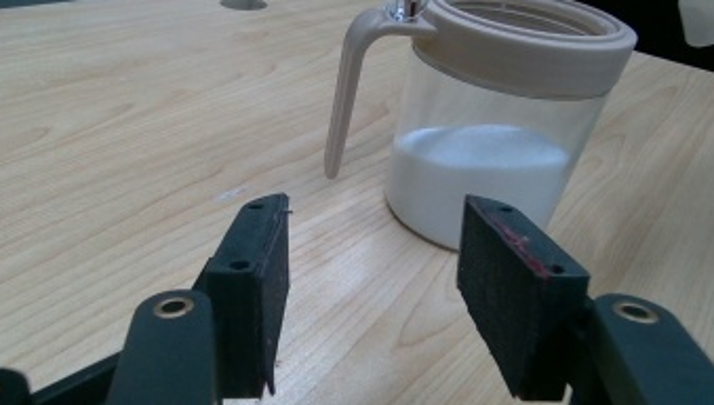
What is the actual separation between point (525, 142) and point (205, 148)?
0.532 feet

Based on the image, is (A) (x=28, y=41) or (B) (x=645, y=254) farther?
(A) (x=28, y=41)

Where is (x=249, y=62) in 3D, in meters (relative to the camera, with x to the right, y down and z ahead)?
(-0.084, -0.109, 0.351)

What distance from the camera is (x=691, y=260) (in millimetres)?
219

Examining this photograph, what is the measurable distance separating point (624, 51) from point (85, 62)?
0.328 metres

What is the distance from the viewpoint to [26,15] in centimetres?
37.8

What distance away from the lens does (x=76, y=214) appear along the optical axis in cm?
19.1

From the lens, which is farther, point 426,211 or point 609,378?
point 426,211

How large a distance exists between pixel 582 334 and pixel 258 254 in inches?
2.09

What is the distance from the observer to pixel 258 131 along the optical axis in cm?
26.6

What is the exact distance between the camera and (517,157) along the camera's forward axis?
17.5 cm

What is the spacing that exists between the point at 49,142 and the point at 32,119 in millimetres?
31

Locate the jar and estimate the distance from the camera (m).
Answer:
(500, 121), 0.167 m

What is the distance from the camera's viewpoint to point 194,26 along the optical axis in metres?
0.404

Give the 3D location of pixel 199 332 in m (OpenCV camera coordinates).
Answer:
(-0.022, 0.018, 0.061)

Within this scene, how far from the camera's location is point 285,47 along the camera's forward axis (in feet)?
1.263

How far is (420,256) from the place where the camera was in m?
0.198

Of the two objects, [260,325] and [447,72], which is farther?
[447,72]
